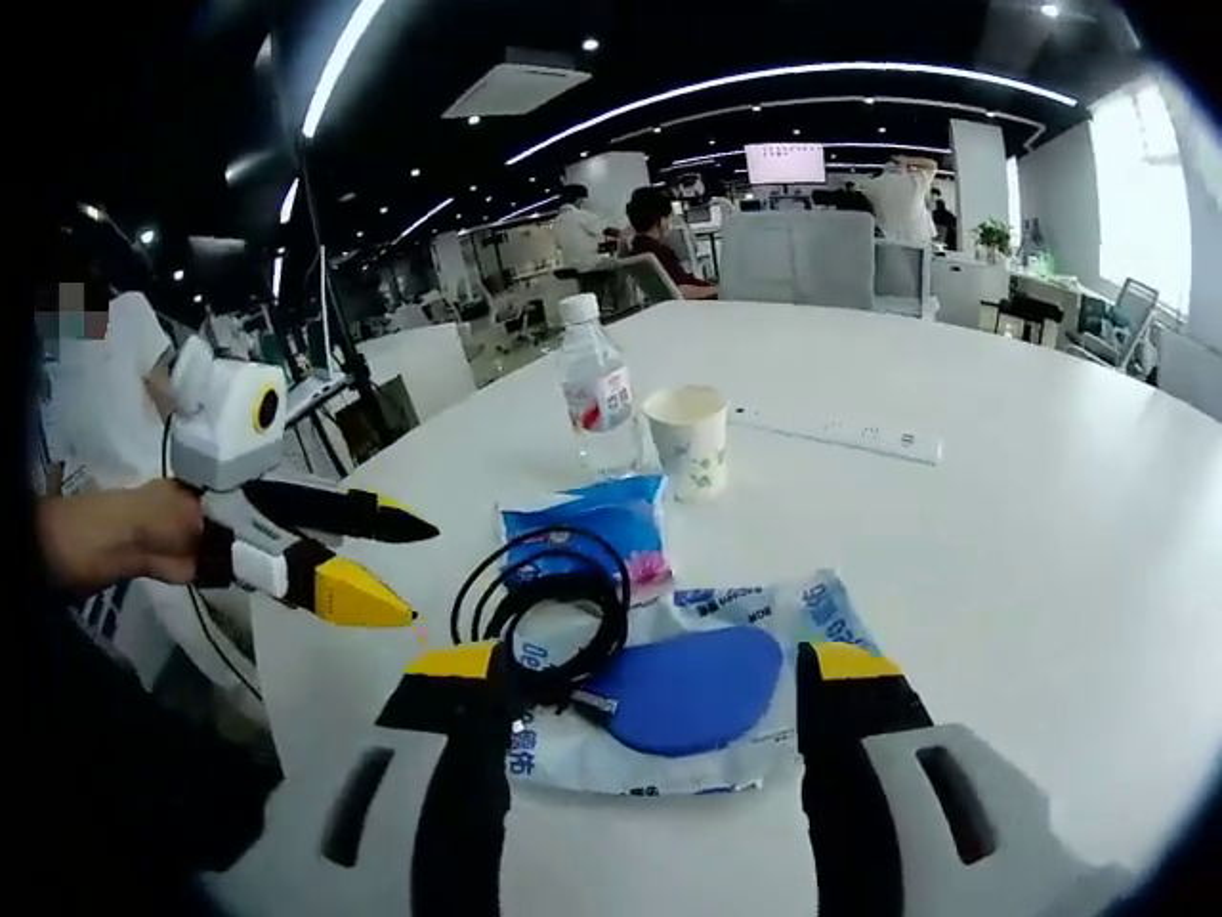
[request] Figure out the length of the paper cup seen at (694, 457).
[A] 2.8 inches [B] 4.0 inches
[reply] B
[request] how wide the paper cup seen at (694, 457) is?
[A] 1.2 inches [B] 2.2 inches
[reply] B
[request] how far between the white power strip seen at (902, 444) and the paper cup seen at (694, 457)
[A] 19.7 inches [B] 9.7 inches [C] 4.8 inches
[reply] B
